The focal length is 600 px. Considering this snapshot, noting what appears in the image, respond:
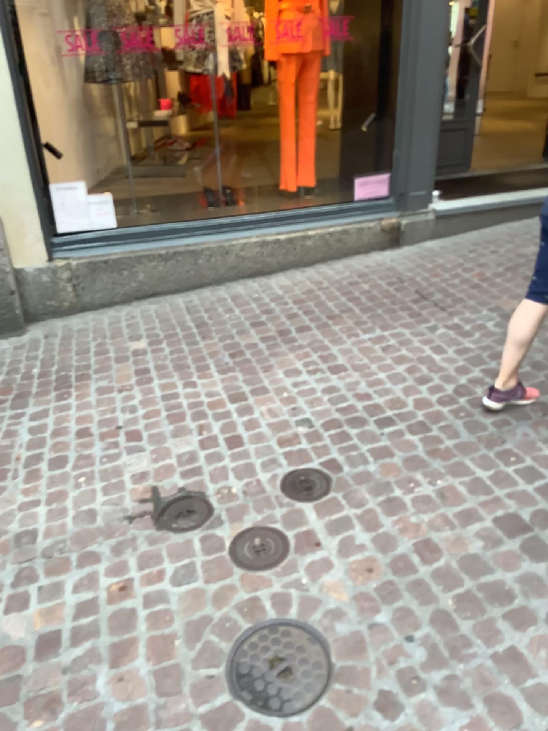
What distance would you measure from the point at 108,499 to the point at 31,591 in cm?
45

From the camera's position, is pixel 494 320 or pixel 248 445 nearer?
pixel 248 445

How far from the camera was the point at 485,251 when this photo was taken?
14.1ft

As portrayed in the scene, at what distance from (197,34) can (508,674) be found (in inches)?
150

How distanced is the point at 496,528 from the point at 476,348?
130 centimetres

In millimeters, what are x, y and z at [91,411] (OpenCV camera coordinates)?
(-881, 260, 2895)

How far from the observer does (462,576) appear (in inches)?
73.0

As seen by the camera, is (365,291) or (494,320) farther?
(365,291)

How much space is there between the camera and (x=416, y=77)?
405 cm

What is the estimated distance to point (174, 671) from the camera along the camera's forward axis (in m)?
1.66

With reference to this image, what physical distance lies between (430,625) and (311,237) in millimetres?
3080

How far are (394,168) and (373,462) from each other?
107 inches

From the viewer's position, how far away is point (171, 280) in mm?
4070

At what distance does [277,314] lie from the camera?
145 inches

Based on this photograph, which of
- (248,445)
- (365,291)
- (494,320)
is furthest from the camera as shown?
(365,291)

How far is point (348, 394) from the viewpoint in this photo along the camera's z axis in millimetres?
2848

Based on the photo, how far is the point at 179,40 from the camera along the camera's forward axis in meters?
3.74

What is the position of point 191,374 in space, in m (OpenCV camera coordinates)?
(-0.43, 0.09, 3.14)

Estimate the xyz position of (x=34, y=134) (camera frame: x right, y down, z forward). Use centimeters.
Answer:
(-142, -133, 354)

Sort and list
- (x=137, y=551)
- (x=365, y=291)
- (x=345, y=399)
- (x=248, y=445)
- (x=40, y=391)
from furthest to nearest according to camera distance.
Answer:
(x=365, y=291) > (x=40, y=391) > (x=345, y=399) > (x=248, y=445) > (x=137, y=551)

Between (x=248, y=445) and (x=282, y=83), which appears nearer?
(x=248, y=445)

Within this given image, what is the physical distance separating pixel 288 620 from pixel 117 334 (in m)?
2.29

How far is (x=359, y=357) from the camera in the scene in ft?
10.3
